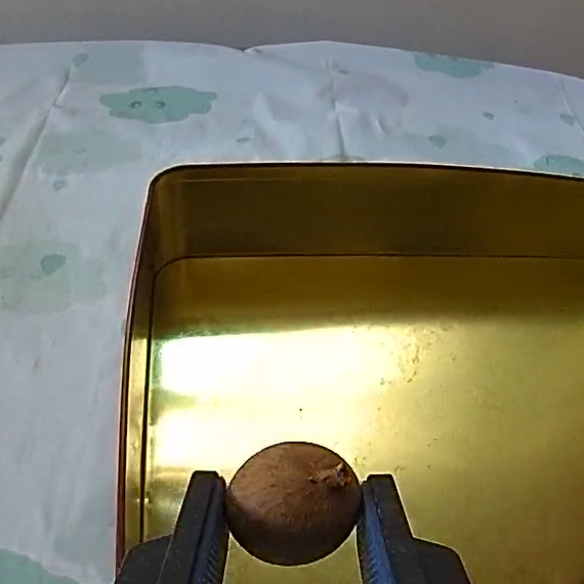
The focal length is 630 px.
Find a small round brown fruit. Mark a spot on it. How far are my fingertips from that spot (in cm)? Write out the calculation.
Where the fingertips would meet: at (288, 491), depth: about 13.1 cm
Small round brown fruit: at (290, 502), depth: about 10.8 cm
Ahead = object depth - fingertip depth = 10.8 - 13.1 = -2.3 cm
Right of the fingertips: about 0.0 cm
Down from the fingertips: about -0.4 cm
Straight-line distance = sqrt(ahead^2 + right^2 + down^2) = sqrt((-2.3)^2 + 0.0^2 + (-0.4)^2) = 2.3 cm
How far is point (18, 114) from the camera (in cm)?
33.6
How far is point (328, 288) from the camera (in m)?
0.26
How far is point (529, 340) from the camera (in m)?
0.25
